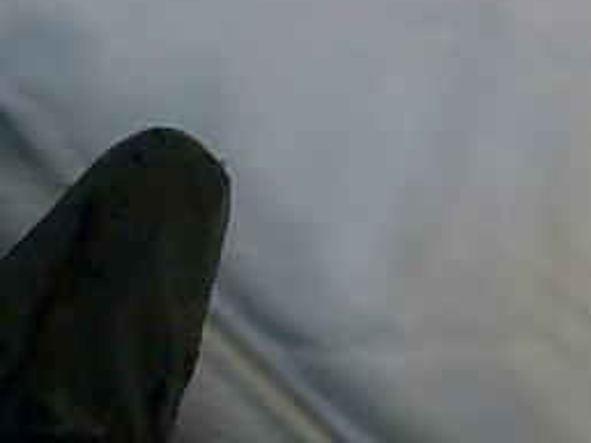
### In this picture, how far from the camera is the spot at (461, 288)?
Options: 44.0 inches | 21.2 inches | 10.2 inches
10.2 inches

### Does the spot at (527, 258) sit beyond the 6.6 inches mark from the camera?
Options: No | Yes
Yes

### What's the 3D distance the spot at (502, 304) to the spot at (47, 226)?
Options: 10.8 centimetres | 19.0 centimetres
19.0 centimetres

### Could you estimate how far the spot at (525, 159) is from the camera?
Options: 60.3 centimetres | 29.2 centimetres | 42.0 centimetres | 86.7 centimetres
29.2 centimetres

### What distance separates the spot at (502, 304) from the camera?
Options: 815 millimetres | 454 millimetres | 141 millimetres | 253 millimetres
253 millimetres

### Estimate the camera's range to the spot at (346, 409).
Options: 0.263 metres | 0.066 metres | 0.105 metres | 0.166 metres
0.263 metres

